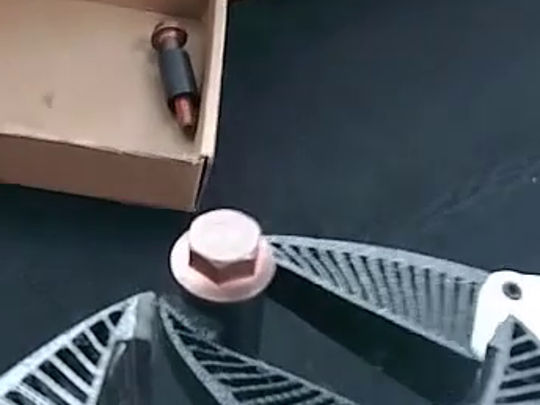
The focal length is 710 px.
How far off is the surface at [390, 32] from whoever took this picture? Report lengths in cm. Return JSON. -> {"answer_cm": 47.6}
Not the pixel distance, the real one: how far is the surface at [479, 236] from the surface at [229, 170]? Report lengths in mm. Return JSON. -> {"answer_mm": 134}
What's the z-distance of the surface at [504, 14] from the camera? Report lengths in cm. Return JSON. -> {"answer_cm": 51.7}
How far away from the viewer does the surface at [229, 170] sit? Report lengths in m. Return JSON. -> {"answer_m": 0.370}
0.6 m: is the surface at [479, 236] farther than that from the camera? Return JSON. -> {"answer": false}
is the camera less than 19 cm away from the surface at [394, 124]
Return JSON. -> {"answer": false}
